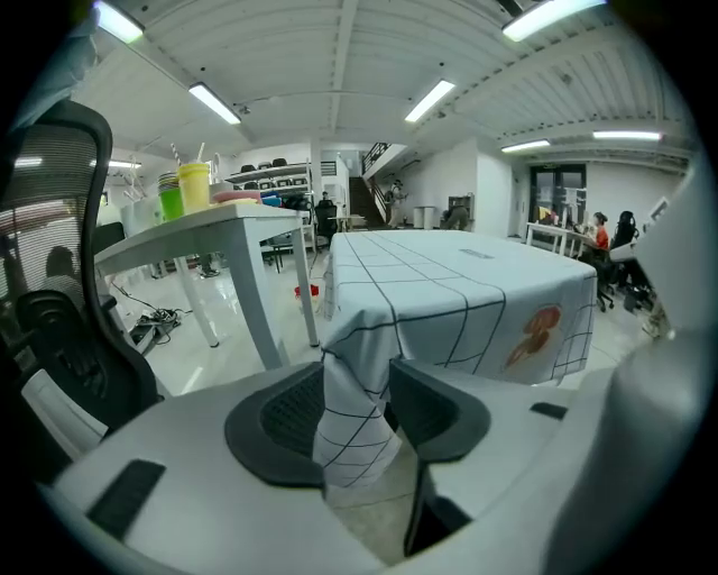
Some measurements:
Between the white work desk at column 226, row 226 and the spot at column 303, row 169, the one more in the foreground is the white work desk at column 226, row 226.
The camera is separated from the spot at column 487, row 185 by 338 centimeters.
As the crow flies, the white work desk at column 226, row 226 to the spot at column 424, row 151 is 637 centimeters.
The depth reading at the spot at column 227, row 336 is 107 centimeters.
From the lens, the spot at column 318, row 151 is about 341 centimeters away.
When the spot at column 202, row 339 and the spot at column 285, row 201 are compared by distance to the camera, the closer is the spot at column 285, row 201.
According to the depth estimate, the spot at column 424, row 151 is 446 centimeters from the camera.
